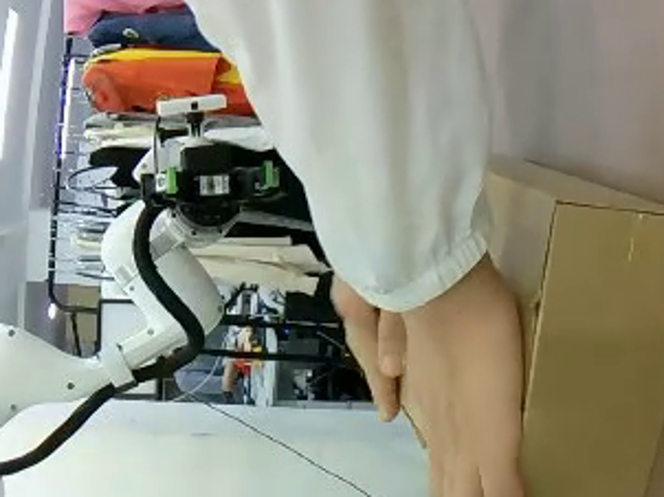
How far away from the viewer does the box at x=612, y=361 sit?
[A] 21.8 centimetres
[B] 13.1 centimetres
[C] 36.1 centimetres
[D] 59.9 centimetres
[C] 36.1 centimetres
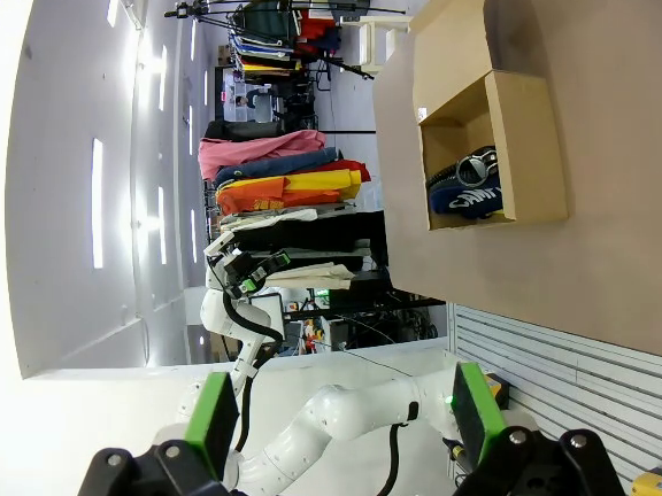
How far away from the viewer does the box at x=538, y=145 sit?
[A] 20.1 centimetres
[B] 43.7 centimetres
[B] 43.7 centimetres
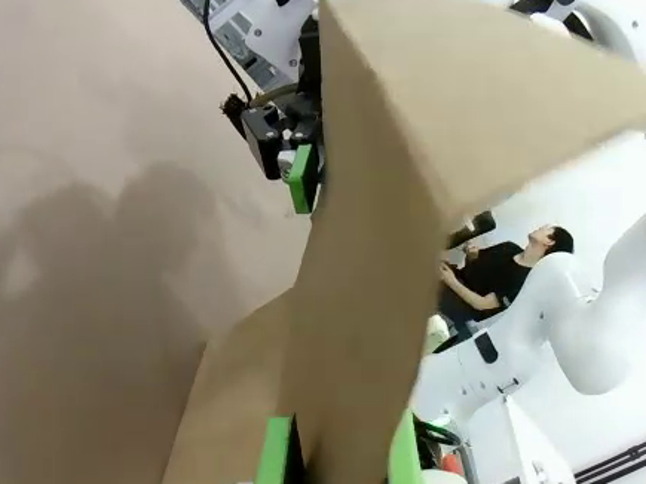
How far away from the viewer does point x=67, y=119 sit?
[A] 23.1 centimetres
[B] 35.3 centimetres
[B] 35.3 centimetres
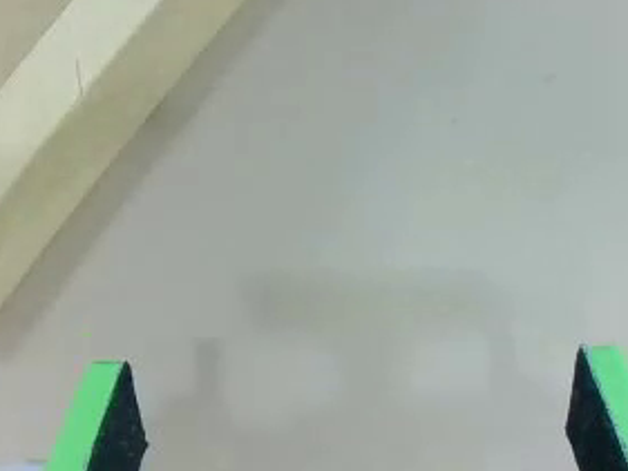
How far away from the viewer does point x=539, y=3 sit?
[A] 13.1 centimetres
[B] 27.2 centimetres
[B] 27.2 centimetres
